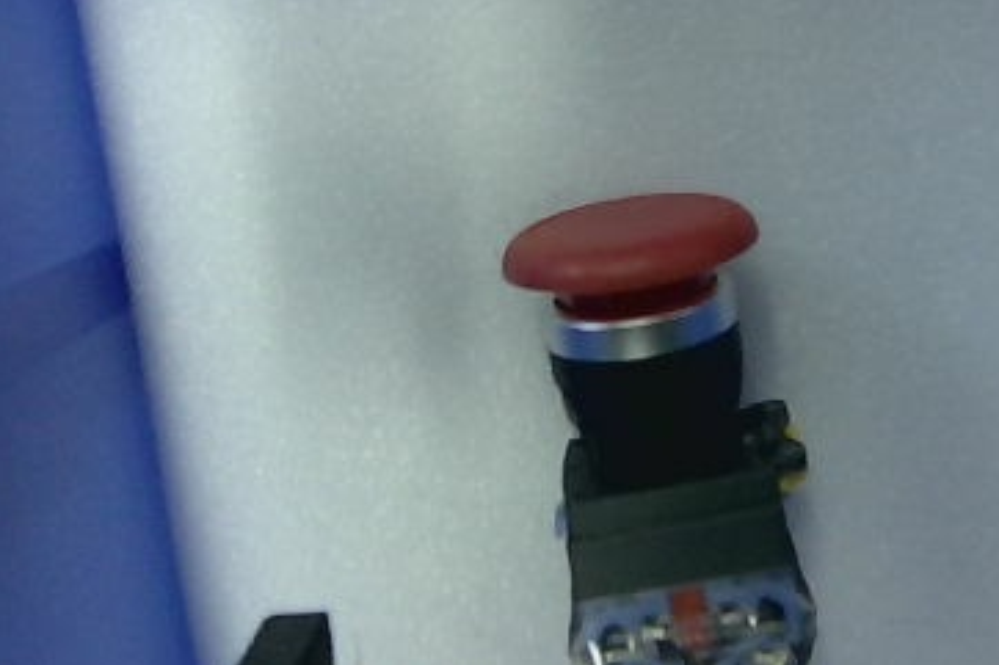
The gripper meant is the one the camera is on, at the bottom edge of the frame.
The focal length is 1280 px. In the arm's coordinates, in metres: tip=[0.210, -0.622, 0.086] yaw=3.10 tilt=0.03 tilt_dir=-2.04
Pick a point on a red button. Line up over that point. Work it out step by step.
Red button: pixel (633, 255)
Going straight down, the gripper lands at: (720, 555)
Offset right in the picture ≈ -0.012 m
Offset up in the picture ≈ 0.046 m
Picture right, in the arm's axes = (cos(yaw), sin(yaw)) = (cos(3.10), sin(3.10)) = (-0.999, 0.042)
Picture up, in the arm's axes = (-sin(yaw), cos(yaw)) = (-0.042, -0.999)
Move = offset right × picture right + offset up × picture up = -0.012 × (-0.999, 0.042) + 0.046 × (-0.042, -0.999) = (0.010, -0.046) m
New position = tip + move = (0.210, -0.622) + (0.010, -0.046) = (0.220, -0.668) m
Distance to move = √(0.010² + (-0.046)²) = 0.047 m
Lined up before the move (within 0.02 m)? 0.047 ≥ 0.02, so no
